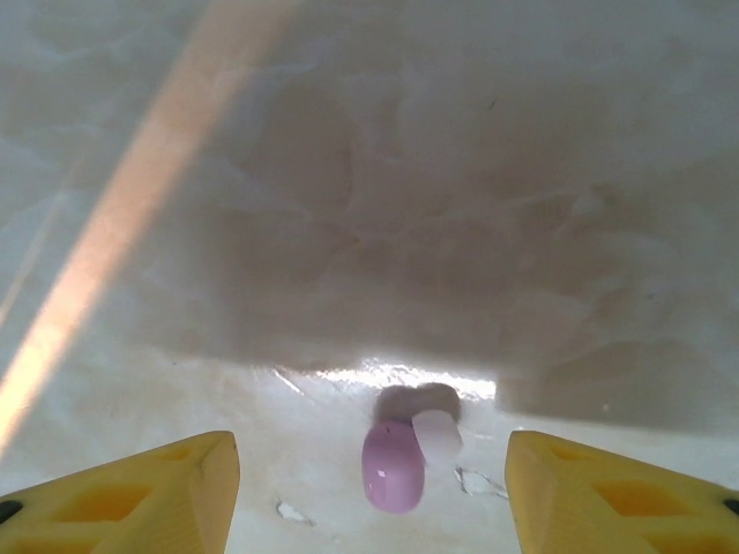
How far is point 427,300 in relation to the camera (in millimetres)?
98

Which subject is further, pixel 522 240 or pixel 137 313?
pixel 137 313

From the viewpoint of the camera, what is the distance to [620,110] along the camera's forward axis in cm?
8.0

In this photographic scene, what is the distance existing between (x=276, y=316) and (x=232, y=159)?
3.6 centimetres

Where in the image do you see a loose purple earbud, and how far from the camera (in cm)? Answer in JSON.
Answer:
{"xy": [393, 465], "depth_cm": 9.8}

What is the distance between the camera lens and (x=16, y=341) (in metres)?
0.121

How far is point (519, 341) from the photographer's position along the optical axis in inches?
3.84

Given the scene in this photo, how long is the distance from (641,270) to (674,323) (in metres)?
0.014

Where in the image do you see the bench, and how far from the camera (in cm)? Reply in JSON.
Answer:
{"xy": [462, 173], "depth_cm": 8.8}

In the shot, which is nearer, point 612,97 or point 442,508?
point 612,97

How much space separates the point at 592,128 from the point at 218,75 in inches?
2.85

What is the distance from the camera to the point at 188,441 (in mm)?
84

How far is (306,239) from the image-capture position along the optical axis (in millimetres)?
98

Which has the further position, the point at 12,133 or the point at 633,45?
the point at 12,133

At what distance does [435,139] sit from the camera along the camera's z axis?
0.087 metres

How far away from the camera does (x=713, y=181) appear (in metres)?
0.082

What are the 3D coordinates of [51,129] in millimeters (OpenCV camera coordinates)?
(-70, -34, 99)

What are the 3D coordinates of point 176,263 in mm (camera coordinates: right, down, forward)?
(-45, -4, 105)

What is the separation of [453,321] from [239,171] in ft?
0.182
